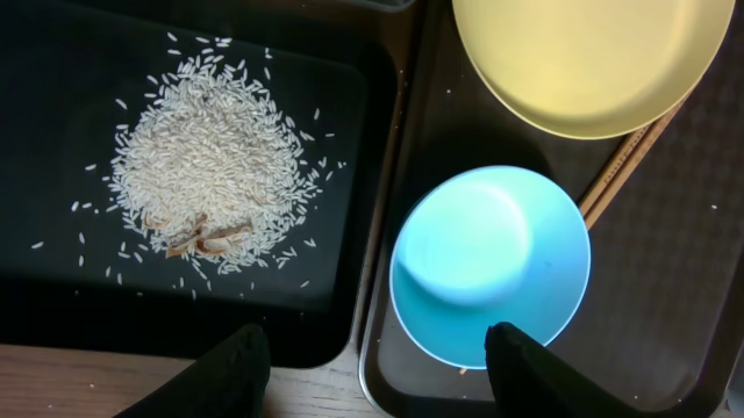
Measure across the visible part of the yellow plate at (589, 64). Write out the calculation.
Real size ≈ 15.1 cm
Edges: (477, 69), (705, 69)
Apparent size = 705 - 477 = 228 px
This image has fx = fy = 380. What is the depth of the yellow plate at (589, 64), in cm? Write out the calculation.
Distance from the camera = focal length * real size / apparent size = 380 * 15.1 / 228 = 25.2 cm
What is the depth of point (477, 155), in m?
0.249
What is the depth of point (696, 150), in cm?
27.1
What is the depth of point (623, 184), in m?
0.268
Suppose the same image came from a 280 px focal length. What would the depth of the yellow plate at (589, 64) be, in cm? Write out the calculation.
Distance from the camera = focal length * real size / apparent size = 280 * 15.1 / 228 = 18.5 cm
